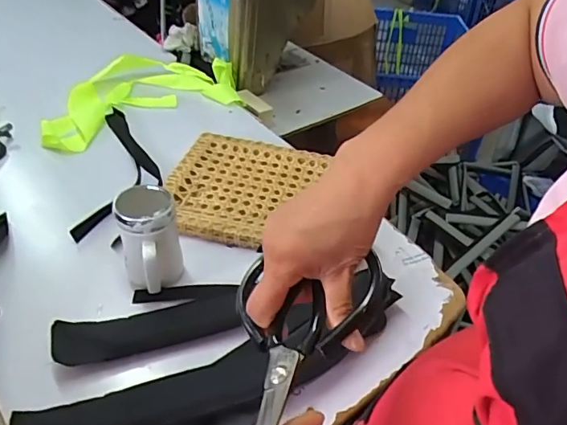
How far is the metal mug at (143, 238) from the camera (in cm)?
64.3
